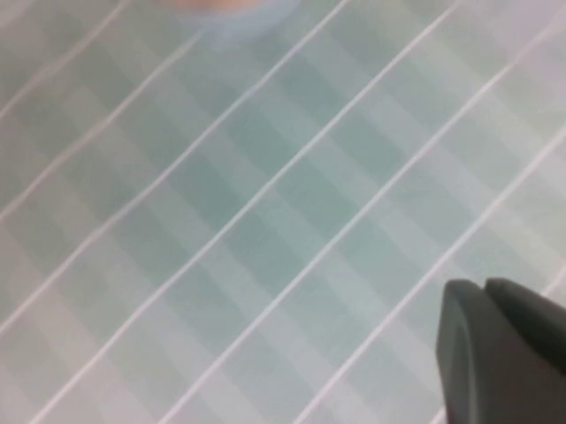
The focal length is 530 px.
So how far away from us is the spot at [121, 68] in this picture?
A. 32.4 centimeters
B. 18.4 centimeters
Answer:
A
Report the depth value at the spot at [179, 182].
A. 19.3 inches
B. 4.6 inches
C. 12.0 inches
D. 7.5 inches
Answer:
C
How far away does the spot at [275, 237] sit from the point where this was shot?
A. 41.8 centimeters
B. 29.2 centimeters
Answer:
B
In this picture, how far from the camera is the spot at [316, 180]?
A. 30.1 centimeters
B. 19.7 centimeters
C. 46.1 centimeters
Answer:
A
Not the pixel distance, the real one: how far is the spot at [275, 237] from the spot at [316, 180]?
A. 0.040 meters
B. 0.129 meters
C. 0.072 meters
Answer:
A
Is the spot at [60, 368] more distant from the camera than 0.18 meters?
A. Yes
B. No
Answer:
A
